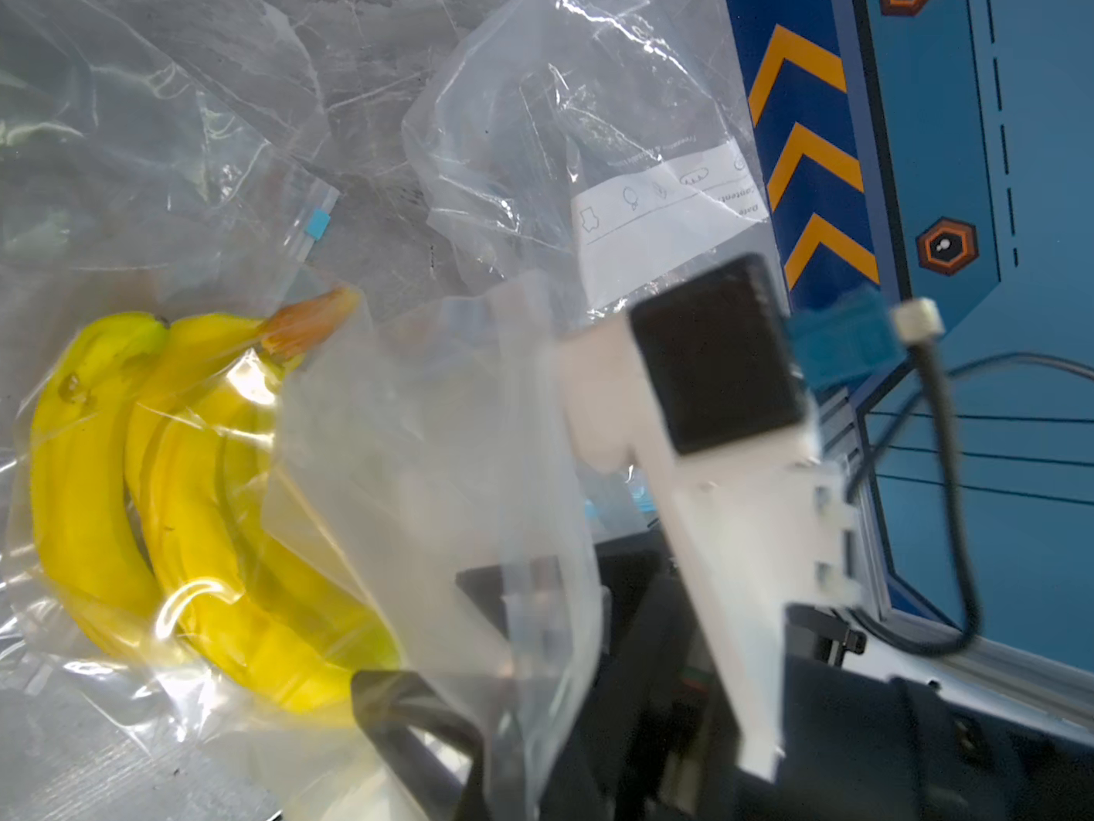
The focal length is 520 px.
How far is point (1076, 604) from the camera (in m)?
0.475
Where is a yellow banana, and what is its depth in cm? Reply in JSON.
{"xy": [92, 557], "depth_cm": 21.5}
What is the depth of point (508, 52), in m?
0.231
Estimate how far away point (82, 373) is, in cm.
20.8
